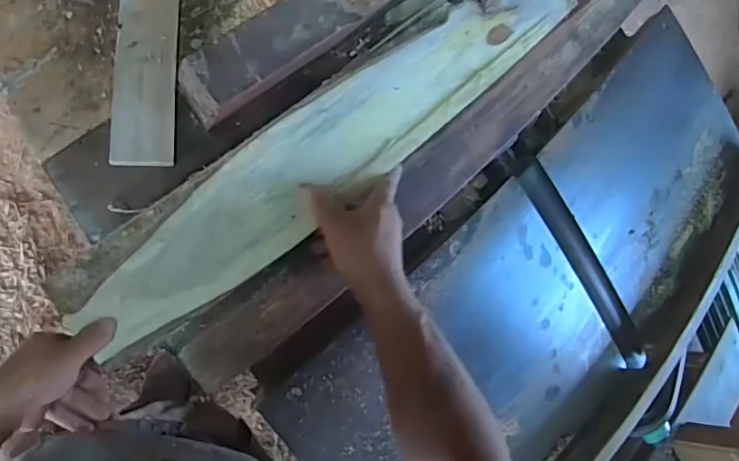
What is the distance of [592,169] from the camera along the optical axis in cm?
81.7

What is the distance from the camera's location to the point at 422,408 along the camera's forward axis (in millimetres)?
489

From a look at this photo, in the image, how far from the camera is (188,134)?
561mm

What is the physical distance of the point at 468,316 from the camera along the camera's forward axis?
70.3cm

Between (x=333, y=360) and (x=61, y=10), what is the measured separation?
19.92 inches

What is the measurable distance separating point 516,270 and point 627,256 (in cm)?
23.9

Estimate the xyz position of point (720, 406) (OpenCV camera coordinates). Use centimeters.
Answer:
(78.3, 41.6, 101.9)

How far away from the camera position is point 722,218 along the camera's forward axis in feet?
3.013

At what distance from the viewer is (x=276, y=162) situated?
0.567 meters

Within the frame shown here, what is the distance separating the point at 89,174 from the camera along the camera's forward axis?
1.702ft

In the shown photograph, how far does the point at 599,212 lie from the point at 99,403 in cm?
73.0

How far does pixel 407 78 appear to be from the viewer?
2.086 feet

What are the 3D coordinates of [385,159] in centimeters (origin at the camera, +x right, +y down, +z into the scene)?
(1.8, -8.0, 62.6)

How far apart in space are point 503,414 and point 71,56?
69.6 centimetres

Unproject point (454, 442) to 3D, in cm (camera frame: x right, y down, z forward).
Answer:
(7.9, 18.7, 46.4)

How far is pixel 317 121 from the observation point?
0.590m
